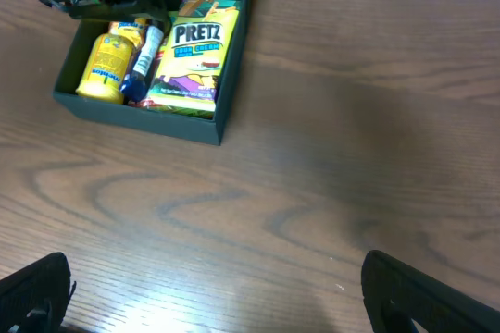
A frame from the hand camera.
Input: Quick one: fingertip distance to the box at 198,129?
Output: 26.8 cm
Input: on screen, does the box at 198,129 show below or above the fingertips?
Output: above
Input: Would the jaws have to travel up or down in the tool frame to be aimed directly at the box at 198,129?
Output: down
